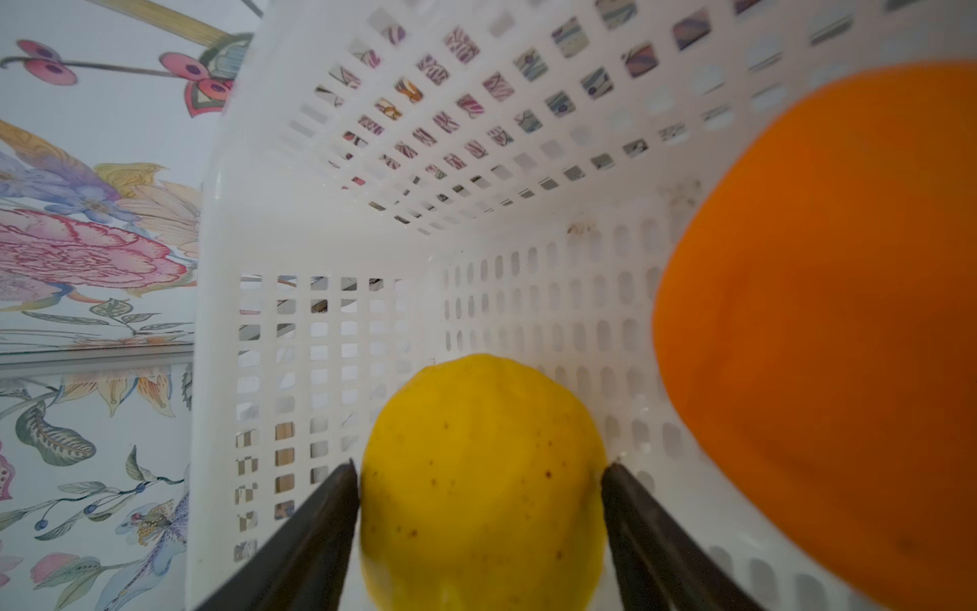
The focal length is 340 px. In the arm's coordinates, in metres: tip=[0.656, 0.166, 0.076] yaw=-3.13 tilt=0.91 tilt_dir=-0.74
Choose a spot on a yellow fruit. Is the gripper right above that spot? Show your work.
Yellow fruit: pixel (481, 476)
Where the gripper would land: (479, 488)
Offset right in the image: about 0.013 m
Offset up in the image: about 0.010 m
Image right, in the arm's axes = (cos(yaw), sin(yaw)) = (cos(-3.13), sin(-3.13)) = (-1.000, -0.012)
Image up, in the arm's axes = (-sin(yaw), cos(yaw)) = (0.012, -1.000)
Move = offset right * image right + offset up * image up = 0.013 * (-1.000, -0.012) + 0.010 * (0.012, -1.000) = (-0.013, -0.010) m
Target = tip + move = (0.656, 0.166) + (-0.013, -0.010) = (0.643, 0.156) m
Distance to move = sqrt((-0.013)^2 + (-0.010)^2) = 0.016 m
Lined up (within 0.02 m)? 0.016 < 0.02, so yes
